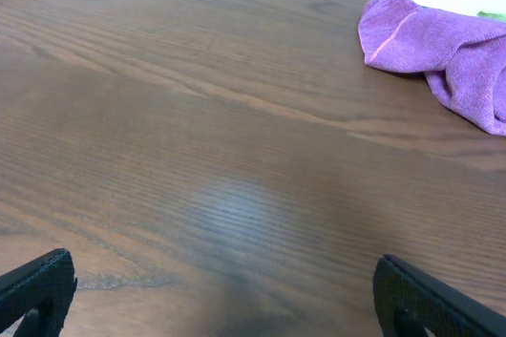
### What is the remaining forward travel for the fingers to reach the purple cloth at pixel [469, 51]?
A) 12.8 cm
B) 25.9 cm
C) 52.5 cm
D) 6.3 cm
B

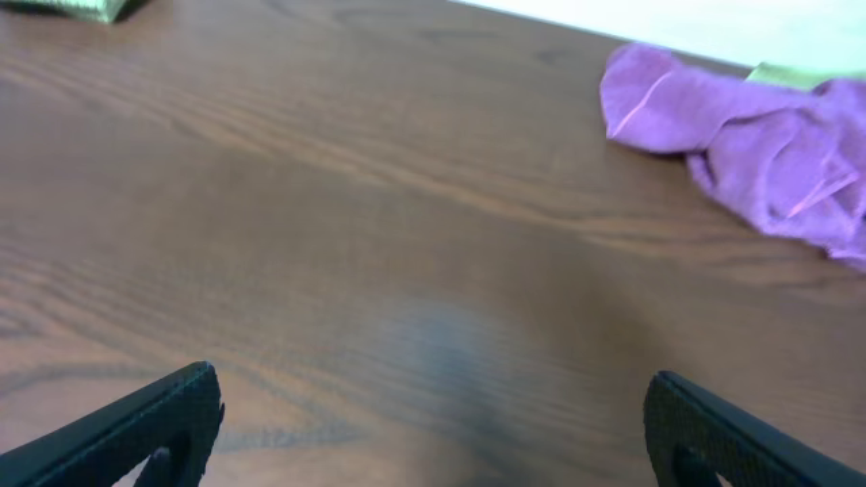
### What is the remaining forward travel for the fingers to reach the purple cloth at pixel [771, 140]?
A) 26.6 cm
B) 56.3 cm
A

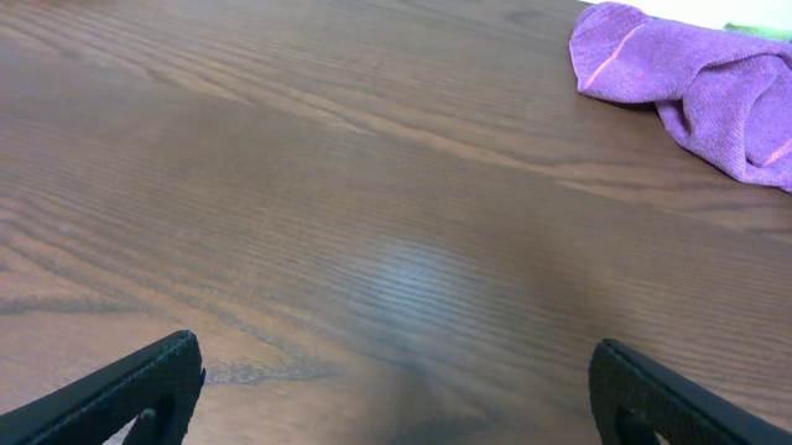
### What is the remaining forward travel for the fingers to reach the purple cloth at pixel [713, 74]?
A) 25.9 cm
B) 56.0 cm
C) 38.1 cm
A

